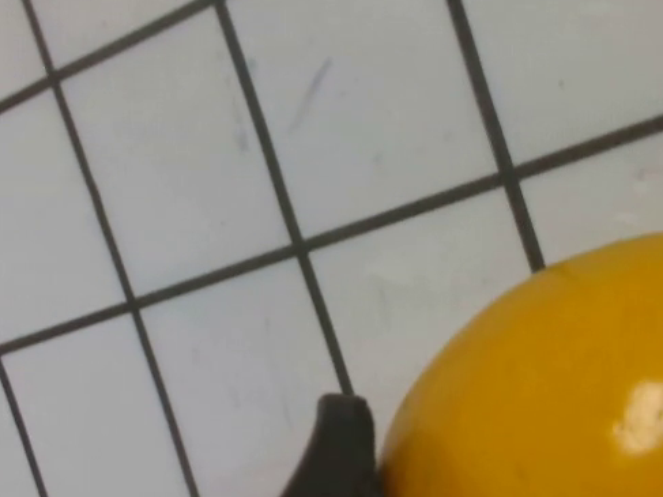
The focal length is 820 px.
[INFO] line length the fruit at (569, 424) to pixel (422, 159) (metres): 0.068
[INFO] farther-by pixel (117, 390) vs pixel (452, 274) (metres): 0.029
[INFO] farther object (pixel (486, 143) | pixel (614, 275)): pixel (486, 143)
